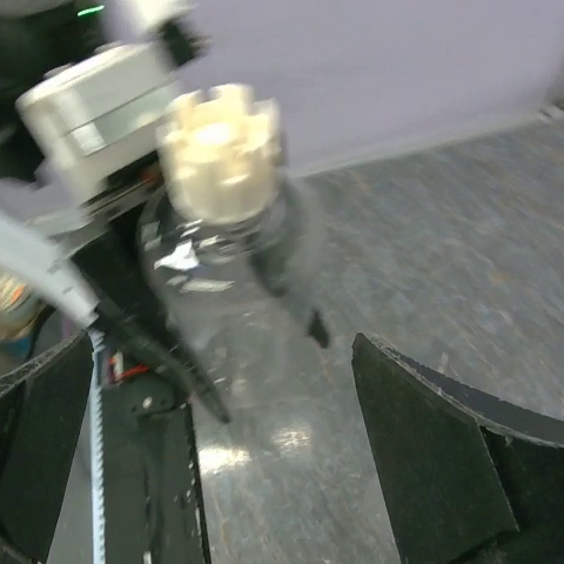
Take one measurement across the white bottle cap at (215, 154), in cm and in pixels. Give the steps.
True size ≈ 3.5 cm
Endpoints: (160, 154), (277, 154)
Apparent size = 277 − 160 = 117 px
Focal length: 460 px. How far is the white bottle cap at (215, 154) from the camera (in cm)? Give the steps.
Depth = focal length × true size ÷ apparent size = 460 × 3.5 ÷ 117 = 13.8 cm
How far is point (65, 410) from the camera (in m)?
0.123
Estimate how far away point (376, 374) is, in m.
0.126
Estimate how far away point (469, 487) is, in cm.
7.9
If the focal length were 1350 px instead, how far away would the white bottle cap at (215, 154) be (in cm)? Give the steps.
Depth = focal length × true size ÷ apparent size = 1350 × 3.5 ÷ 117 = 40.4 cm
